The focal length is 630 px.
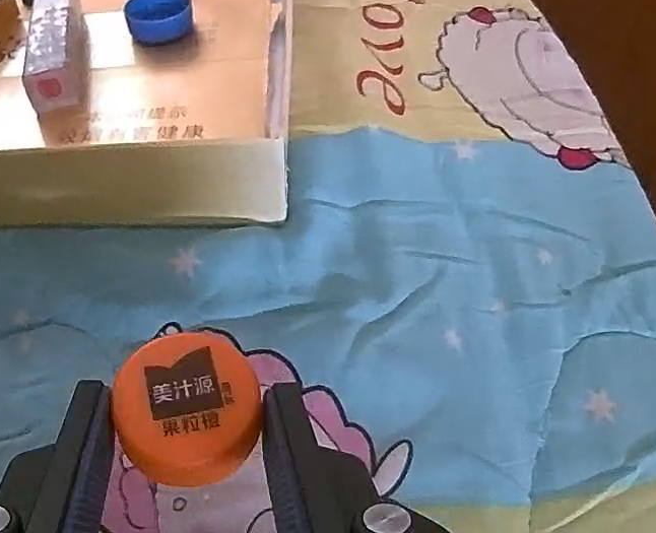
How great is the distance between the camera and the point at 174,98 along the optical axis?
229 mm

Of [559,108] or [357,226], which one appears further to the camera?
[559,108]

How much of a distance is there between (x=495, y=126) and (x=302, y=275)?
0.335ft

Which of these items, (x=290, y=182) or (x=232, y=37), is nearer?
(x=290, y=182)

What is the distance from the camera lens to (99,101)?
0.23 meters

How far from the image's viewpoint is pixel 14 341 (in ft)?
0.52

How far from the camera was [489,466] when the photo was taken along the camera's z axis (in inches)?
5.68

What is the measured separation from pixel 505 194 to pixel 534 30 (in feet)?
0.40

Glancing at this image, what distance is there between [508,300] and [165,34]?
0.17 metres

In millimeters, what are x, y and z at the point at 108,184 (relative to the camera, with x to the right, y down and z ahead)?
(-64, -24, 174)

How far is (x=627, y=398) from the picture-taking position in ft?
0.51

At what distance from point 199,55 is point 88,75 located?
0.157 feet

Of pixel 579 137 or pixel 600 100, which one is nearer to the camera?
pixel 579 137

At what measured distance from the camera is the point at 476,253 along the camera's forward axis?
187 mm

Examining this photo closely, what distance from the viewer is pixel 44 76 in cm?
21.5

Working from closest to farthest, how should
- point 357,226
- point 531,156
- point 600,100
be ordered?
1. point 357,226
2. point 531,156
3. point 600,100

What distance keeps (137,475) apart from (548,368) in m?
0.11

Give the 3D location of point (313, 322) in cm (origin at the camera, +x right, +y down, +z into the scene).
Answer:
(-0.4, 1.5, 16.8)

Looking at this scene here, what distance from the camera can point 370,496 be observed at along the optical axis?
91mm

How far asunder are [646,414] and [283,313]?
0.347 feet

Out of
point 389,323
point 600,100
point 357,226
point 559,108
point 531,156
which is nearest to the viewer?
point 389,323

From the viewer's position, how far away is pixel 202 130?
218 millimetres

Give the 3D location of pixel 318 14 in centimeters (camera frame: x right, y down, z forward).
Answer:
(-0.1, -11.7, 27.8)
